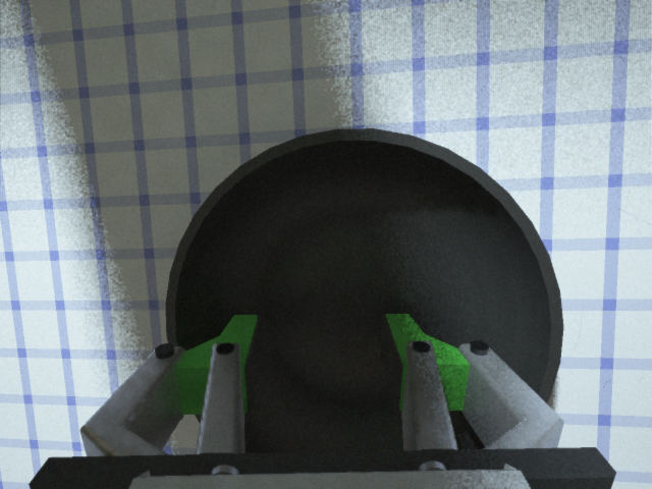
The distance between the lens and the bowl at column 354, row 263 is 13 cm.
Between pixel column 563, row 95 and pixel column 5, row 133, the one lying at greater depth is pixel column 5, row 133.
The camera sees pixel column 195, row 108 at a depth of 13 cm.
Seen from the camera, pixel column 142, row 321 lies at a depth of 14 cm.
The segment joining pixel column 12, row 64 and the bowl at column 354, row 263 has a length of 14 cm.
